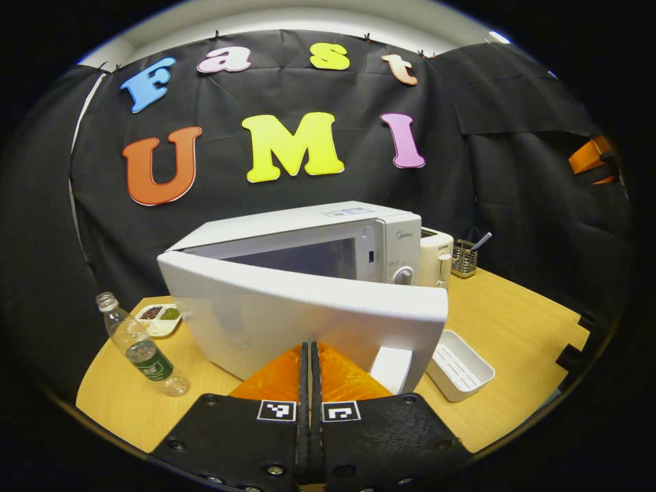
Operator: Quick sanity check: the spot at (190, 266) more than 80 mm out from the camera?
Robot: yes
Operator: Out of the spot at (176, 250) and the spot at (391, 203), which is closer in?
Robot: The spot at (176, 250), I think.
Operator: Am I right that the spot at (315, 236) is closer to the camera than the spot at (337, 112), or not?
Robot: yes
Operator: Is the spot at (283, 180) less than 1600 mm out from the lens?
Robot: yes
Operator: Tell me the distance from the viewpoint to the spot at (408, 153). Answer in mm.
Robot: That's 816 mm.
Operator: how far between the spot at (337, 112) and the spot at (315, 236)
Answer in mm.
Robot: Around 729 mm.
